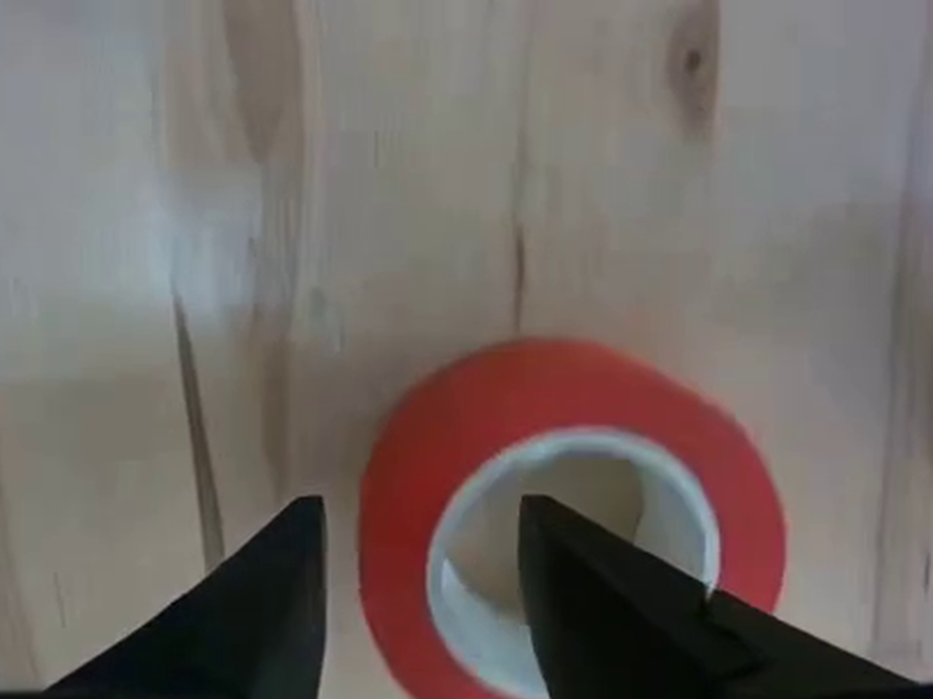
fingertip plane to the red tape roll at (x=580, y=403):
1.4 cm
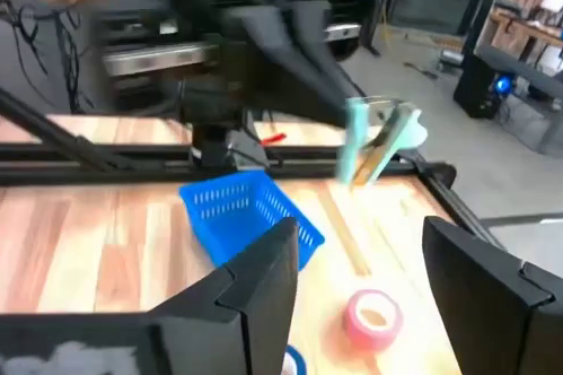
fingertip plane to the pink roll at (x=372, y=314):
22.5 cm
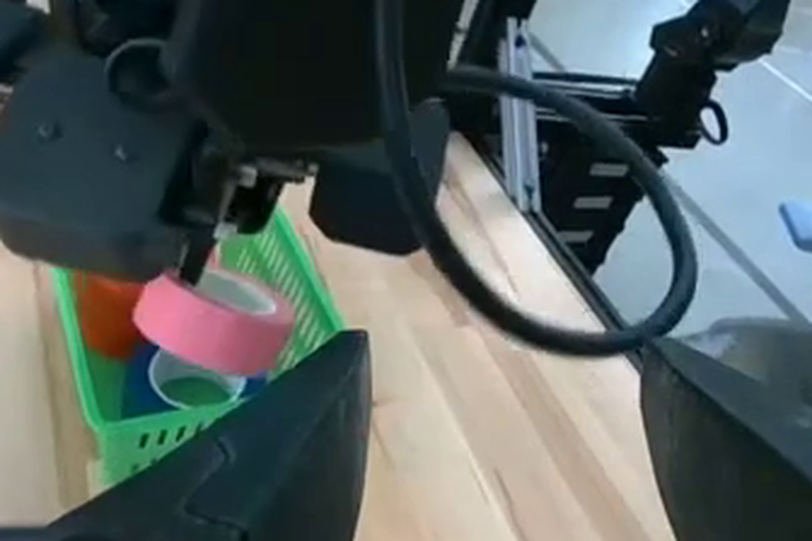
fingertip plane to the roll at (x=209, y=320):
7.9 cm
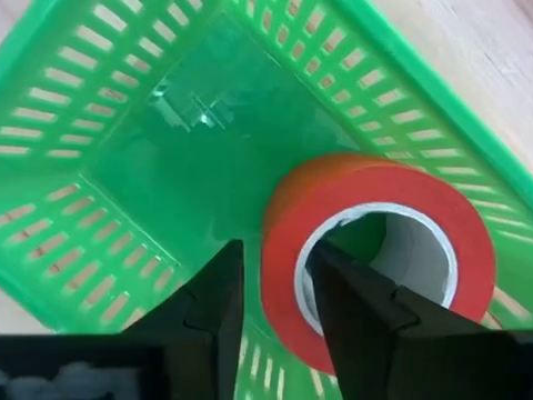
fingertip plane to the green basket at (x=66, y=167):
3.5 cm
